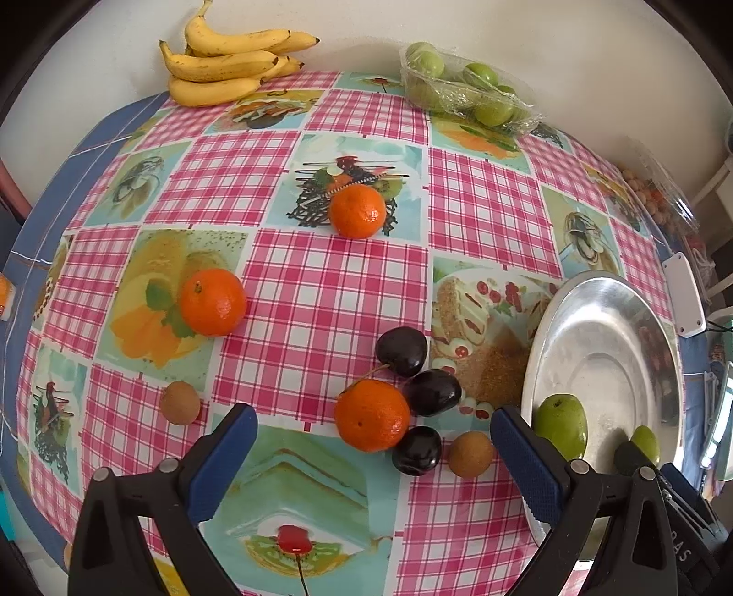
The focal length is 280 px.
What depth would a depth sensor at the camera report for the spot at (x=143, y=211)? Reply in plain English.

About 180 millimetres from the camera.

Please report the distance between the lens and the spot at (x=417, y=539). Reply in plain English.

Around 127 millimetres.

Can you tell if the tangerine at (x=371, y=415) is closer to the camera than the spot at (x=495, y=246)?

Yes.

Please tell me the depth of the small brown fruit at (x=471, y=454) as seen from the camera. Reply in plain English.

Somewhere near 127 millimetres.

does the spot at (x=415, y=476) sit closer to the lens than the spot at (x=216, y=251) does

Yes.

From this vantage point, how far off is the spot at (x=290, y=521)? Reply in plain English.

Around 125 millimetres.

